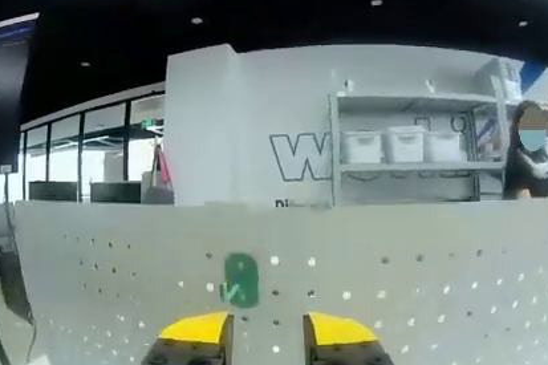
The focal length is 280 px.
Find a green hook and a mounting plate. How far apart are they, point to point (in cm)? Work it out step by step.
Green hook: pixel (240, 280), depth ≈ 19.8 cm
Mounting plate: pixel (446, 308), depth ≈ 16.4 cm
Gap across the image ≈ 15.6 cm
Depth gap = 19.8 - 16.4 = 3.4 cm
Straight-line distance = √(gap across the image² + depth gap²) = √(15.6² + 3.4²) = 16.0 cm
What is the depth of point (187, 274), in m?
0.21
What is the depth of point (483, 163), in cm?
183.3
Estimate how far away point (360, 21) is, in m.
2.23
